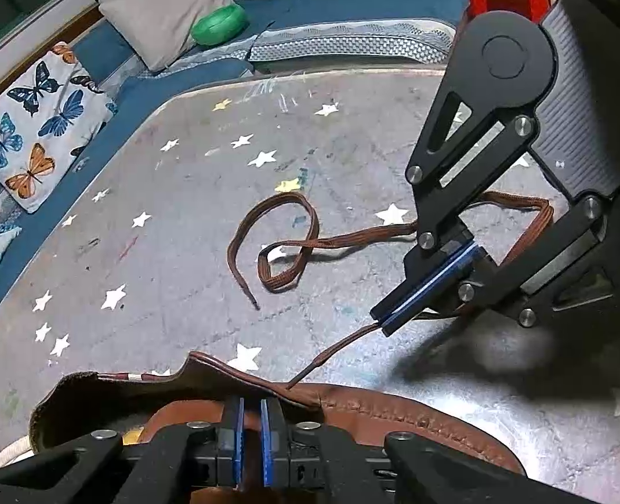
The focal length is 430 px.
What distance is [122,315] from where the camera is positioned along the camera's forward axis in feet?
1.09

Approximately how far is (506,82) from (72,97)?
1850 mm

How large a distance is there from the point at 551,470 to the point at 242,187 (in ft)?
1.07

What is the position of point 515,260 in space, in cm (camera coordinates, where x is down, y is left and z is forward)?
(0.1, -8.3, 15.9)

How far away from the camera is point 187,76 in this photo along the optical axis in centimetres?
164.0

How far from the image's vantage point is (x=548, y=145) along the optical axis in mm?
146

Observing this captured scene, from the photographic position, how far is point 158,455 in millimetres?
84

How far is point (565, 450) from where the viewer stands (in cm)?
16.5

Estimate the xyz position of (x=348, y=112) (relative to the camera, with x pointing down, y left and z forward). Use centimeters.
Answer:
(-13.6, -4.0, 40.5)

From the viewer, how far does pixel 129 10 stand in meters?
1.73

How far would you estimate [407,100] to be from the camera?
38.7 centimetres

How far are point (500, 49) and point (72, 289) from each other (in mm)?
414

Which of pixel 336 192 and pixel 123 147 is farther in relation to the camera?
pixel 123 147

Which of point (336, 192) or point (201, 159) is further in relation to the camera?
point (201, 159)

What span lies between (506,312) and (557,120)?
81 millimetres

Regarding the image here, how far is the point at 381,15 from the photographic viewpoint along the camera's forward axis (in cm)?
129.7

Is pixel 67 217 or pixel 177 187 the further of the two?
pixel 67 217

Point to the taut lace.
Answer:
[331, 355]

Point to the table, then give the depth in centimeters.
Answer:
[279, 247], 31.7 centimeters
